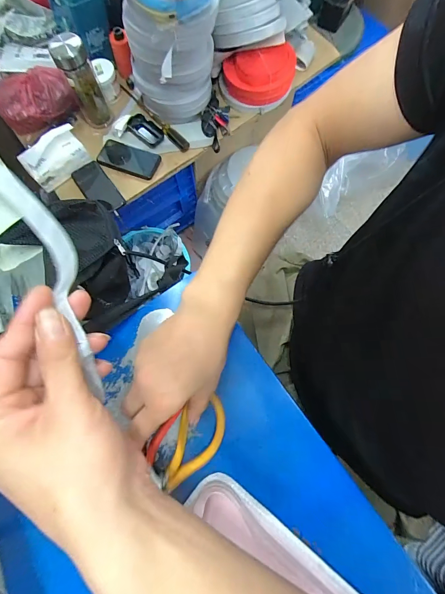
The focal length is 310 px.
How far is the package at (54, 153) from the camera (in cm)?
78.0
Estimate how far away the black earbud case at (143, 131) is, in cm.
82.8
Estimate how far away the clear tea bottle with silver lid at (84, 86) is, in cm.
77.6
